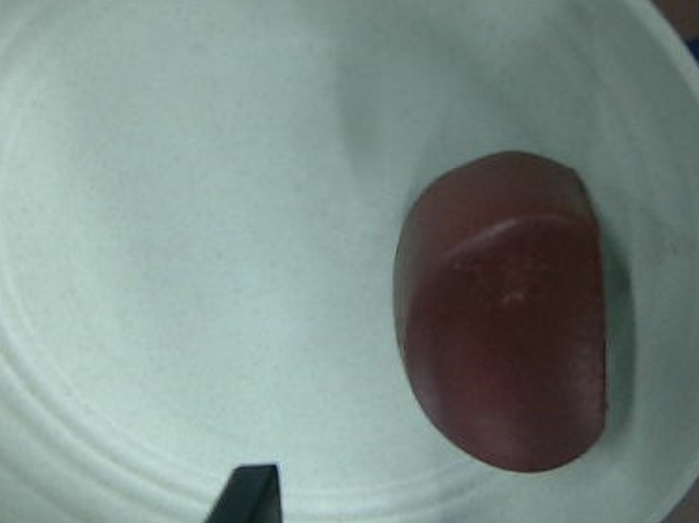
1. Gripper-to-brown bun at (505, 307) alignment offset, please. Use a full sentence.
Getting the TCP in line with the brown bun at (505, 307) takes 0.6cm to the left and 3.2cm up.
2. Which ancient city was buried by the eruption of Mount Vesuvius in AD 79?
Pompeii was buried by that eruption.
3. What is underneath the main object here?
It is resting on a round, pale plate or shallow dish with faint speckles.
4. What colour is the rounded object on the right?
It is a dark reddish-brown.
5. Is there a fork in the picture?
No, there is no fork in view.
